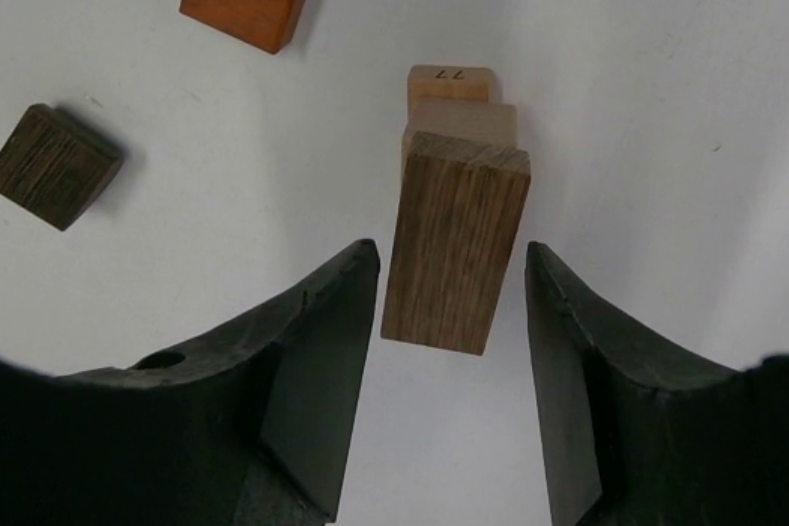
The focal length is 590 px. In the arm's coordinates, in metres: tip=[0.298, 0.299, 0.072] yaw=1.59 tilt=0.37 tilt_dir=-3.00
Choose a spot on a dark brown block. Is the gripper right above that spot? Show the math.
Dark brown block: at (56, 164)
Going straight down, the gripper lands at: (449, 252)
Offset right in the picture ~ -0.133 m
Offset up in the picture ~ 0.001 m
Picture right, in the arm's axes = (cos(yaw), sin(yaw)) = (cos(1.59), sin(1.59)) = (-0.019, 1.000)
Picture up, in the arm's axes = (-sin(yaw), cos(yaw)) = (-1.000, -0.019)
Move = offset right * picture right + offset up * picture up = -0.133 * (-0.019, 1.000) + 0.001 * (-1.000, -0.019) = (0.002, -0.133) m
Goal = tip + move = (0.298, 0.299) + (0.002, -0.133) = (0.300, 0.166) m
Distance to move = sqrt(0.002**2 + (-0.133)**2) = 0.133 m
Lined up (within 0.02 m)? 0.133 >= 0.02, so no
